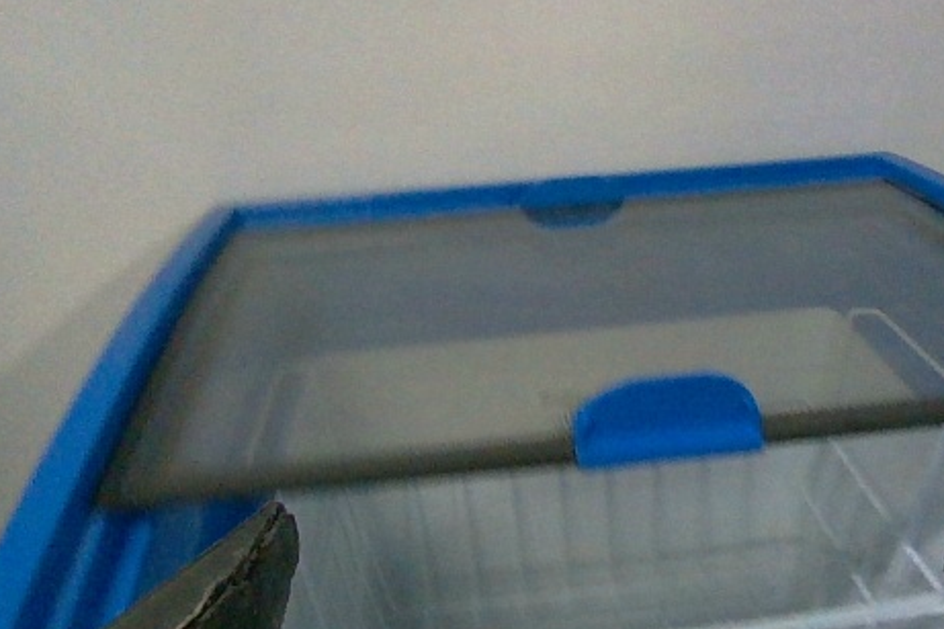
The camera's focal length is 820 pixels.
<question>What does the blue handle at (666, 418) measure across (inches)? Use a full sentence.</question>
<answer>The real width of the blue handle at (666, 418) is roughly 1.3 inches.</answer>
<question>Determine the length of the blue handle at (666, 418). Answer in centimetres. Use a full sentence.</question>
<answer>At full length, the blue handle at (666, 418) measures close to 7.7 centimetres.</answer>
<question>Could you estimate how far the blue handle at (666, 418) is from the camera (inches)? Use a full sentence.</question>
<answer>The blue handle at (666, 418) is at a depth of 13.3 inches.</answer>
